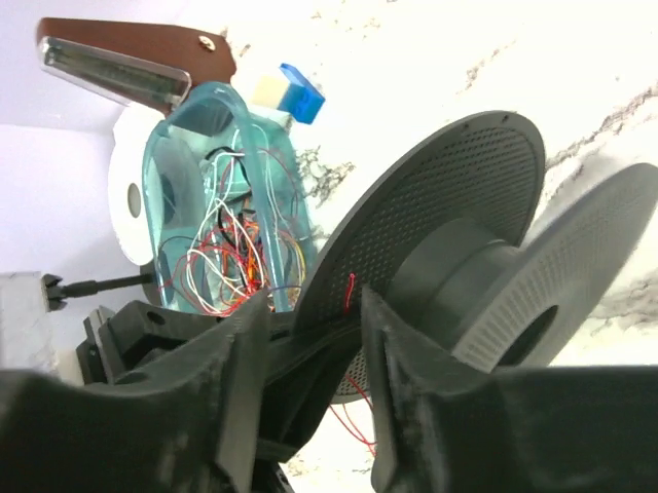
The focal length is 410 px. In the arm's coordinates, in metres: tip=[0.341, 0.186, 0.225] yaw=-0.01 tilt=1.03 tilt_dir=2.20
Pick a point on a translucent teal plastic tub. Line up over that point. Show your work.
Translucent teal plastic tub: pixel (252, 245)
Where the gripper would land: (423, 274)
Gap right in the image ≈ -0.300 m
Gap up in the image ≈ -0.016 m (measured parallel to the ground, though from here the point appears above the landing spot)
Image right, in the arm's axes = (cos(yaw), sin(yaw)) = (cos(-0.01), sin(-0.01)) = (1.000, -0.010)
Image up, in the arm's axes = (-sin(yaw), cos(yaw)) = (0.010, 1.000)
Move = gap right × image right + gap up × image up = -0.300 × (1.000, -0.010) + (-0.016) × (0.010, 1.000) = (-0.300, -0.013) m
New position = tip + move = (0.341, 0.186) + (-0.300, -0.013) = (0.041, 0.173) m
Length of the move = √((-0.300)² + (-0.013)²) = 0.300 m
Already lined up (within 0.02 m)? 0.300 ≥ 0.02, so no
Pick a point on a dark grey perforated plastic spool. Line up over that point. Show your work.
Dark grey perforated plastic spool: pixel (478, 169)
Where the gripper would land: (423, 274)
Gap right in the image ≈ 0.017 m
Gap up in the image ≈ 0.051 m
Image right, in the arm's axes = (cos(yaw), sin(yaw)) = (cos(-0.01), sin(-0.01)) = (1.000, -0.010)
Image up, in the arm's axes = (-sin(yaw), cos(yaw)) = (0.010, 1.000)
Move = gap right × image right + gap up × image up = 0.017 × (1.000, -0.010) + 0.051 × (0.010, 1.000) = (0.018, 0.051) m
New position = tip + move = (0.341, 0.186) + (0.018, 0.051) = (0.359, 0.237) m
Length of the move = √(0.018² + 0.051²) = 0.054 m
Already lined up (within 0.02 m)? 0.054 ≥ 0.02, so no
